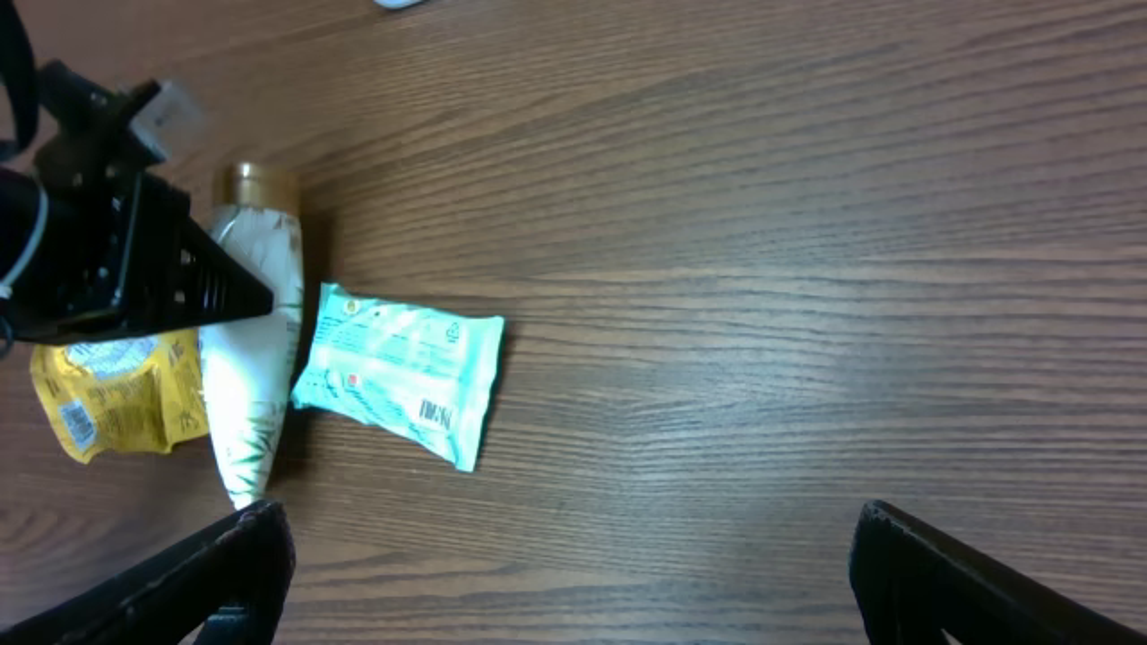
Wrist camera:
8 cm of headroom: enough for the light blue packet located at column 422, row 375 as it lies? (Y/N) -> Y
